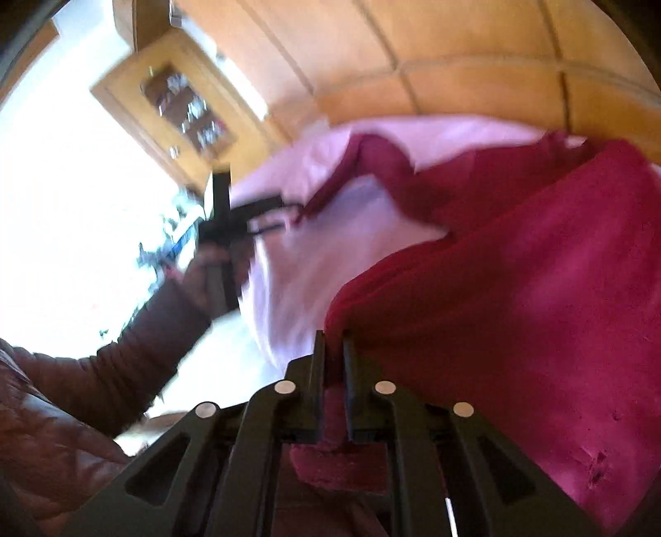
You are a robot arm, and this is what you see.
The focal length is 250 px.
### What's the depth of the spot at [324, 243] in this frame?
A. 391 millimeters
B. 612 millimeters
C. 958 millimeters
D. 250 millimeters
A. 391 millimeters

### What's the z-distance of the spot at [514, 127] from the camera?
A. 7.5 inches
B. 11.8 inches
B. 11.8 inches

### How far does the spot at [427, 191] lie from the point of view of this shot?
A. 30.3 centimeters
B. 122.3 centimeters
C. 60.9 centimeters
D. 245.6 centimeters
A. 30.3 centimeters

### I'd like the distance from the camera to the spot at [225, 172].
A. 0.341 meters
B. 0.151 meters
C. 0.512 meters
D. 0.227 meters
A. 0.341 meters

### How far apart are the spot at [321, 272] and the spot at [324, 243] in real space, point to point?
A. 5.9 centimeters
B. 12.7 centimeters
A. 5.9 centimeters

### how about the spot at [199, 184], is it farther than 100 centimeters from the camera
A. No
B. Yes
B. Yes

